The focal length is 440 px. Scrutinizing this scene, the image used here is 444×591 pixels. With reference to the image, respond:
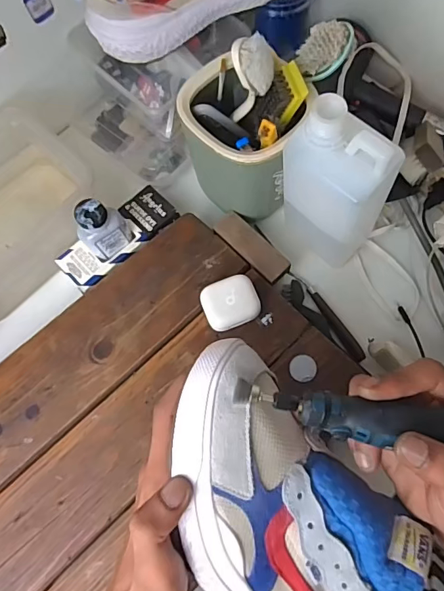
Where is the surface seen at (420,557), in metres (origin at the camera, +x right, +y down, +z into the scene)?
(0.130, 0.170, 0.286)

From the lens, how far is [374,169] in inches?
13.37

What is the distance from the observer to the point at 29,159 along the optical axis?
1.796 ft

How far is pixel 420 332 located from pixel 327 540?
29.3 cm

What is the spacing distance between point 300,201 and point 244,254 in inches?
3.75

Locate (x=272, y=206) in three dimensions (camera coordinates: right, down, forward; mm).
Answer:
(60, -105, 509)

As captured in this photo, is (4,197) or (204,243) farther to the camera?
(4,197)

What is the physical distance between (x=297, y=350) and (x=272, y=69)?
27.1cm

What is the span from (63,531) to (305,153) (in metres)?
0.402

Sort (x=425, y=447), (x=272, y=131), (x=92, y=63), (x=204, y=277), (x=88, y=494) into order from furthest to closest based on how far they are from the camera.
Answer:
(x=92, y=63) > (x=204, y=277) > (x=88, y=494) > (x=272, y=131) > (x=425, y=447)

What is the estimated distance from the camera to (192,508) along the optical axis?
0.271 m

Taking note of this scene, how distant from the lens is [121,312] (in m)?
0.480

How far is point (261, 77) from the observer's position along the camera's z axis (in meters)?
0.371

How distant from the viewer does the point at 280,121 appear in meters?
0.415

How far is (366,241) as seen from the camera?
0.522m

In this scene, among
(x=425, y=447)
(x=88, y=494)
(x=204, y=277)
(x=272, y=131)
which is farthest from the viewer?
(x=204, y=277)

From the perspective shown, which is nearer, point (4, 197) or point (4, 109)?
point (4, 109)

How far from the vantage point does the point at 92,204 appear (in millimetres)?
447

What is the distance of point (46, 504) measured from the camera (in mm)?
431

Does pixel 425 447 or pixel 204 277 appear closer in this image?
pixel 425 447

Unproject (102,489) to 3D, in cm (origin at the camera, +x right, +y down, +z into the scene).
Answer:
(-11.0, 18.0, 43.1)

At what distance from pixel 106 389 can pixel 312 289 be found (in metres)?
0.248

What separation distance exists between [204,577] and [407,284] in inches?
14.65
